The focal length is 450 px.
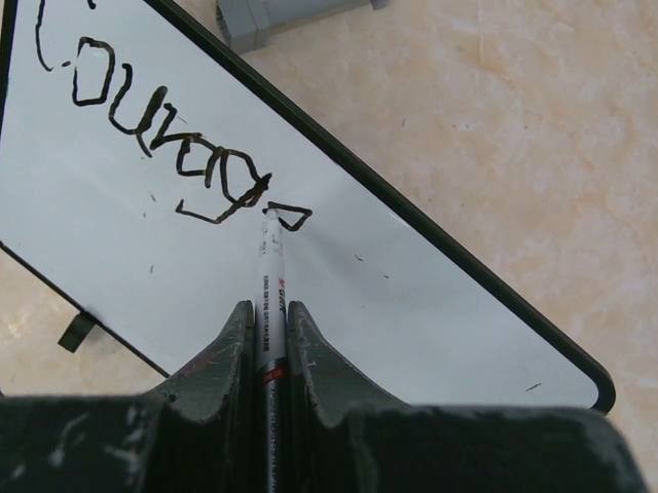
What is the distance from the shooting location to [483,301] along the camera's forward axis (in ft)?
0.596

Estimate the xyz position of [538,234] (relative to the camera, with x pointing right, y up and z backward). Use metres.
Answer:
(0.177, 0.010, -0.396)

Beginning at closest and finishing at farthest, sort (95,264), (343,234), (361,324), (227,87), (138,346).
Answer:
(227,87)
(343,234)
(361,324)
(95,264)
(138,346)

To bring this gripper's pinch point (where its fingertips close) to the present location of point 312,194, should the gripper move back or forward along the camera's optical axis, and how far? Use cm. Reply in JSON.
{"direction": "forward", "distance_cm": 2.8}

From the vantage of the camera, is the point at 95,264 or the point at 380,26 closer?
the point at 95,264

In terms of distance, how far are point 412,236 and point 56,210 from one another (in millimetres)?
191

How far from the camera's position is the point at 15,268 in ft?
0.958

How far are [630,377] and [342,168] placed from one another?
389 mm

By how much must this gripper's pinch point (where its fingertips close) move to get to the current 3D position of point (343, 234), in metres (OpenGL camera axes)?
(0.024, 0.026, -0.035)

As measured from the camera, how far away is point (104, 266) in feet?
0.811

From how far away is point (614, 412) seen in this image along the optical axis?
1.345 ft

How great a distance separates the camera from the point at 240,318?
11.3 centimetres

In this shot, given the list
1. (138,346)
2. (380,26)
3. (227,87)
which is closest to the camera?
(227,87)

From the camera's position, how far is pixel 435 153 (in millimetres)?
374

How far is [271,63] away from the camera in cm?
34.2

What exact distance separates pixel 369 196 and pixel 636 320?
368 mm

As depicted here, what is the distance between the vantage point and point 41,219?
0.788 ft

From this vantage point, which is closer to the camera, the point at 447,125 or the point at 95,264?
the point at 95,264

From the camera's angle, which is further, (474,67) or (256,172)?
(474,67)

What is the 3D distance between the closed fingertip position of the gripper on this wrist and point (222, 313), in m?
0.098

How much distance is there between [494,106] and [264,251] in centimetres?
30.7

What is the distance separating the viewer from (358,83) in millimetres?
359

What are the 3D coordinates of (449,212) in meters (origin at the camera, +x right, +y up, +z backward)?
(0.098, 0.028, -0.376)

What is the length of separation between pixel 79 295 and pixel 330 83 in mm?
242

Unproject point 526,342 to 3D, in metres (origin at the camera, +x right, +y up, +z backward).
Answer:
(0.079, -0.039, -0.187)

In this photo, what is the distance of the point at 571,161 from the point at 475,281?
289mm

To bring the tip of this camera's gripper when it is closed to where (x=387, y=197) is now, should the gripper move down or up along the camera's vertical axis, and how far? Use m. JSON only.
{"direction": "up", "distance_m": 0.039}
